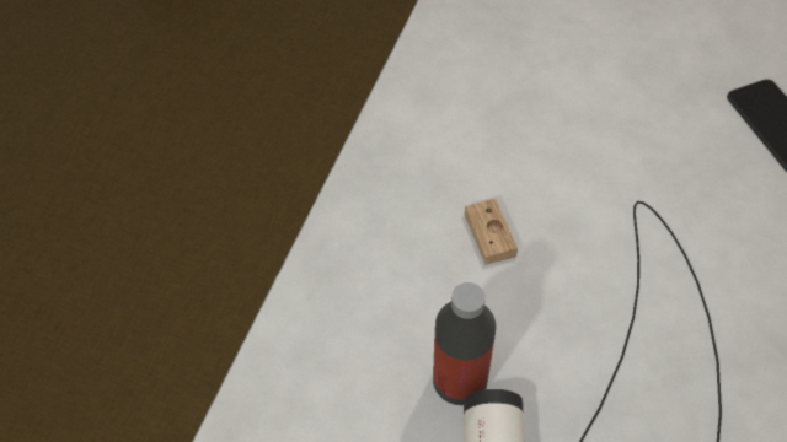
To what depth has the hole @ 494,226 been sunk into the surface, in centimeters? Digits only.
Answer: 1.0
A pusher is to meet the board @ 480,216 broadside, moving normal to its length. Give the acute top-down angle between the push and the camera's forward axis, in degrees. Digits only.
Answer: 73
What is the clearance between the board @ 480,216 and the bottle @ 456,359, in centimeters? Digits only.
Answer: 11.6
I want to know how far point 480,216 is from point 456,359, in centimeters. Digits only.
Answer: 24.0
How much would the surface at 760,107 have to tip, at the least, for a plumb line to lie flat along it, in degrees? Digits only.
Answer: 90
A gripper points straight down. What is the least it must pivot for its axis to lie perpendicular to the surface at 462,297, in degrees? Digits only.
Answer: 0
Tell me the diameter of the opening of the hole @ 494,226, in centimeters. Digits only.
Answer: 1.9
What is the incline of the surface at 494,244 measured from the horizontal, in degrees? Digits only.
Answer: 2
